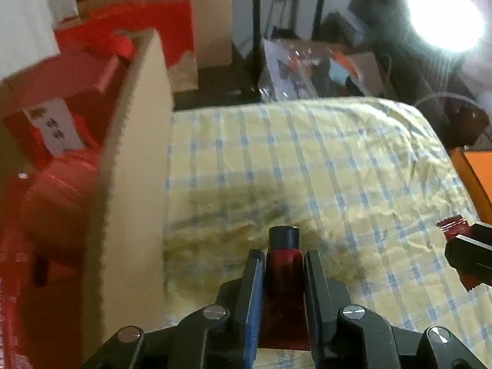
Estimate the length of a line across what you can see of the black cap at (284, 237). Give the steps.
Physical size ≈ 1.3 cm
Opposite edges: (269, 237), (299, 237)
Size in the image = 299 − 269 = 30 px
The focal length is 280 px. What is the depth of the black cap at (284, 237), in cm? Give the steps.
Distance from the camera = focal length × physical size / size in the image = 280 × 1.3 / 30 = 12.1 cm
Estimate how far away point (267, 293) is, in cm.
10.8
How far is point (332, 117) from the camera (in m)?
0.357
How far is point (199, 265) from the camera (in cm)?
23.2
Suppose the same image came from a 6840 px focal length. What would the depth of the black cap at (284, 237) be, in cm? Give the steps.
Distance from the camera = focal length × physical size / size in the image = 6840 × 1.3 / 30 = 296.4 cm
